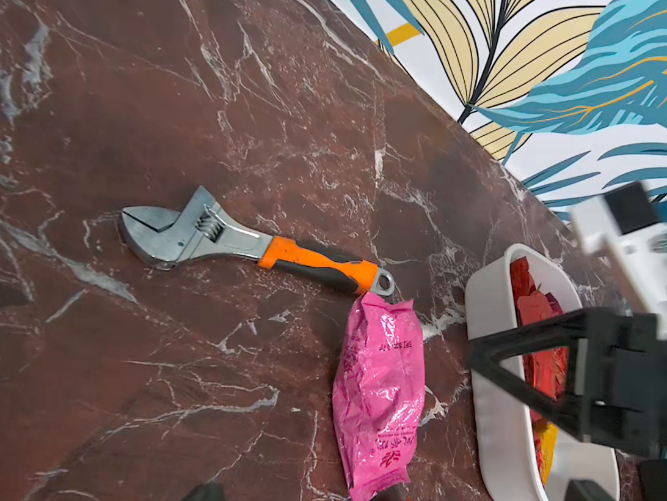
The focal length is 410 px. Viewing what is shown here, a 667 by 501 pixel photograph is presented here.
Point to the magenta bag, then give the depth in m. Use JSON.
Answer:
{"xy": [380, 396], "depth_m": 0.275}

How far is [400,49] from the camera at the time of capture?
52.5 centimetres

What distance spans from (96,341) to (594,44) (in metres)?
0.582

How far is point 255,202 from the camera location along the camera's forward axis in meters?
0.314

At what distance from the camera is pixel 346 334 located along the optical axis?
0.295 m

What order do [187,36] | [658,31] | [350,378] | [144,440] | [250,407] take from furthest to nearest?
[658,31] > [187,36] > [350,378] > [250,407] > [144,440]

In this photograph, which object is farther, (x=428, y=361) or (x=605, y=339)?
(x=428, y=361)

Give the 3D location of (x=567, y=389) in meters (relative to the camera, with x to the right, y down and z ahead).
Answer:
(0.128, 0.071, 0.206)

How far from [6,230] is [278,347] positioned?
15.2cm

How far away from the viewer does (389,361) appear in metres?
0.282

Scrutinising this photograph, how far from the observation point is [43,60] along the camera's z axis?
10.43 inches

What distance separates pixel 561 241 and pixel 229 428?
0.606m

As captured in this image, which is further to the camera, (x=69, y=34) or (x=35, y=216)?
(x=69, y=34)

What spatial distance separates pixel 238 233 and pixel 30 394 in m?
0.130

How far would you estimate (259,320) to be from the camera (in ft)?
0.930

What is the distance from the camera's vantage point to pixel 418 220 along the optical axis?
1.390ft

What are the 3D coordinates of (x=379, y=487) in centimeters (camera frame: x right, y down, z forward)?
(3.3, 15.1, 27.3)

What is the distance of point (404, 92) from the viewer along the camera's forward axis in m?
0.497
